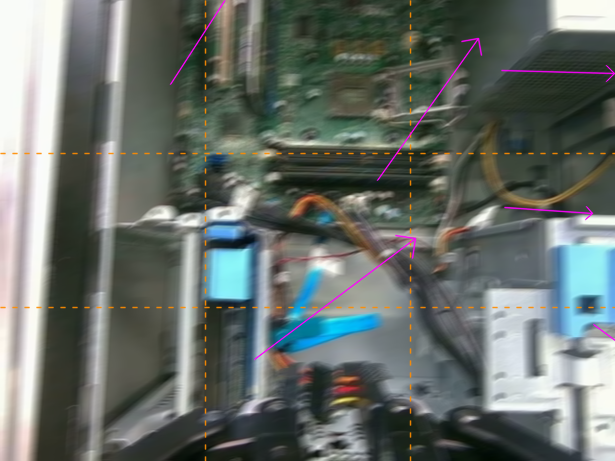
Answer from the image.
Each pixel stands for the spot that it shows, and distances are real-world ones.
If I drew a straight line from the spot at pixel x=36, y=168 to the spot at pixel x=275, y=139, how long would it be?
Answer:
Roughly 9.2 inches
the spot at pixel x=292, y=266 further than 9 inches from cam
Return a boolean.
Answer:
True
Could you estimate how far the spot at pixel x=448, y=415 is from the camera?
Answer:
Roughly 4.3 inches
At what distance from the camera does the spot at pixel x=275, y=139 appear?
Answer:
Roughly 13.7 inches
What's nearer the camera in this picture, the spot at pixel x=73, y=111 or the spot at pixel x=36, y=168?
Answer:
The spot at pixel x=73, y=111
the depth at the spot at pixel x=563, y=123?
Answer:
Roughly 13.3 inches
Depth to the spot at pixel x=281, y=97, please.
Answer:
Roughly 13.8 inches
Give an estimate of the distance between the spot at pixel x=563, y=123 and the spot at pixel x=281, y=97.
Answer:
Roughly 10.1 inches
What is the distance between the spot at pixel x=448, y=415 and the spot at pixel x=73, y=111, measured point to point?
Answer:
Roughly 8.2 inches
